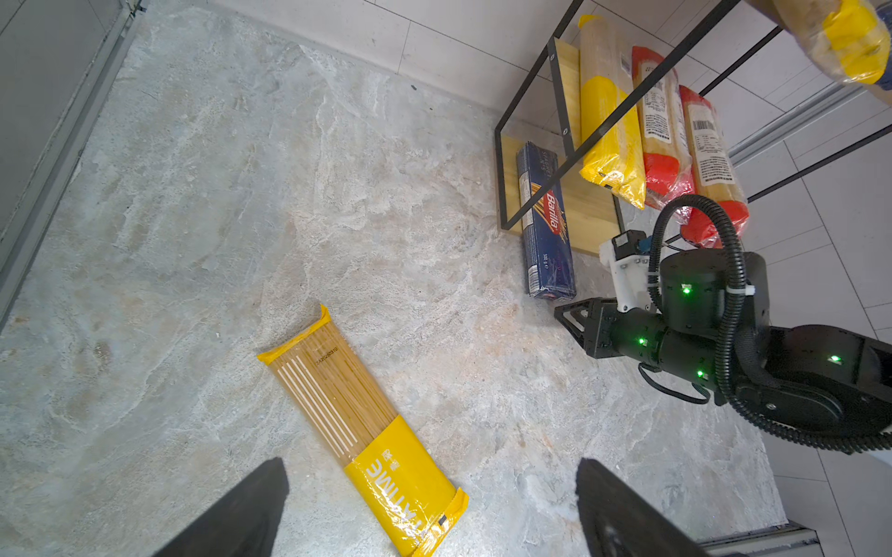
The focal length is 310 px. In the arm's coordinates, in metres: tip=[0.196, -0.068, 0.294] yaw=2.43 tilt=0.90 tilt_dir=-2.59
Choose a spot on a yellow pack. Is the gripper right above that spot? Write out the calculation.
Yellow pack: pixel (357, 424)
Where the gripper would land: (342, 435)
Offset right in the picture ≈ 0.014 m
Offset up in the picture ≈ 0.010 m
Picture right, in the arm's axes = (cos(yaw), sin(yaw)) = (cos(2.43), sin(2.43)) = (-0.757, 0.653)
Picture up, in the arm's axes = (-sin(yaw), cos(yaw)) = (-0.653, -0.757)
Move = offset right * picture right + offset up * picture up = 0.014 * (-0.757, 0.653) + 0.010 * (-0.653, -0.757) = (-0.017, 0.002) m
Target = tip + move = (0.196, -0.068) + (-0.017, 0.002) = (0.179, -0.066) m
Distance to move = sqrt((-0.017)^2 + 0.002^2) = 0.017 m
Lined up (within 0.02 m)? 0.017 < 0.02, so yes
